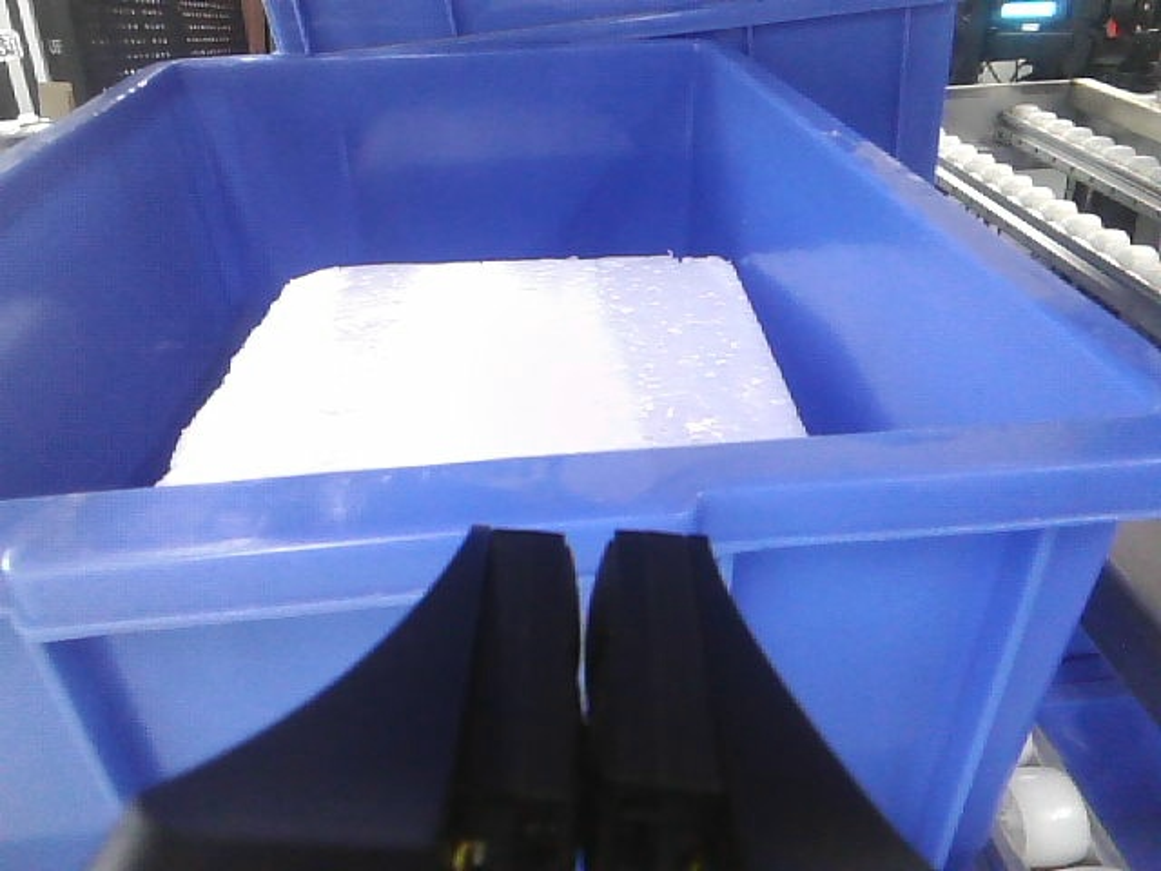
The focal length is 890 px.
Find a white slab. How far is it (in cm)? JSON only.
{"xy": [488, 363], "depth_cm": 40.7}
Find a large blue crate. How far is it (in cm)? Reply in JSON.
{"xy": [907, 545], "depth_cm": 20.2}
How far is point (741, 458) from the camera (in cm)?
18.6
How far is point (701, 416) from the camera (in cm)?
36.0
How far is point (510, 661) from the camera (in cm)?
8.8
